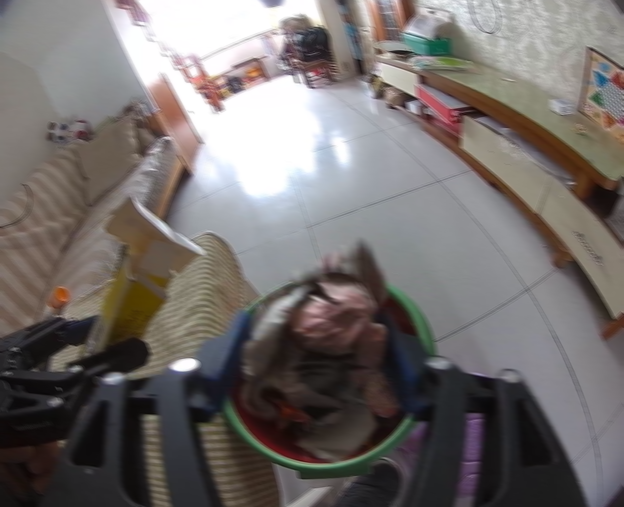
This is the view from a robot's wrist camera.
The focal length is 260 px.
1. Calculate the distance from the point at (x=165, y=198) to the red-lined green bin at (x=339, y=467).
58.9 inches
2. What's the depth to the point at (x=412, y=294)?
28.7 inches
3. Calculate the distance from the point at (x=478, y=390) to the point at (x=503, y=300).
29.7 inches
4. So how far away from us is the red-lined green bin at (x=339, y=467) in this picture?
7.1 inches
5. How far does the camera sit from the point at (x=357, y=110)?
66.2 inches
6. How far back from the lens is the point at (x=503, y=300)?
23.9 inches
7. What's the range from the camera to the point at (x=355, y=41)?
81.7 inches
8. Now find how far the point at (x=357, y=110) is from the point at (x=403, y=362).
77.2 inches
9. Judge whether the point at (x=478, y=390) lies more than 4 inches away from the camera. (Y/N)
N
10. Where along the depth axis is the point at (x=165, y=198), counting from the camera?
50.7 inches
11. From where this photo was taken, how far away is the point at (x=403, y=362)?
3.3 inches
